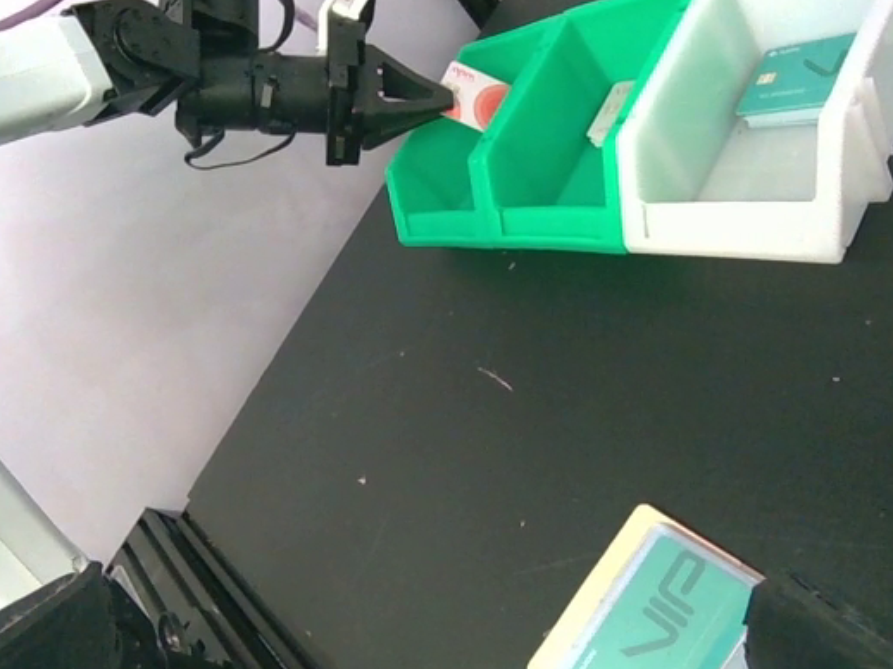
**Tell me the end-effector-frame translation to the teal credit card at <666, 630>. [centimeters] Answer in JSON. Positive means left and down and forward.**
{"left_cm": -10.8, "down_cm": 16.4, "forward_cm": 15.1}

